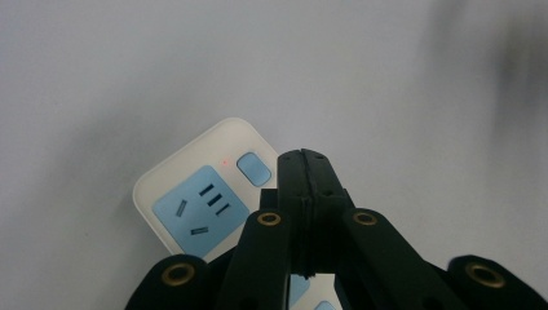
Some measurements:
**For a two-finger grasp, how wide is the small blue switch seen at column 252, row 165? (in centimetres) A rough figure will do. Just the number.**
1

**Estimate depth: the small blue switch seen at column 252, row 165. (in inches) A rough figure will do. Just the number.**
6

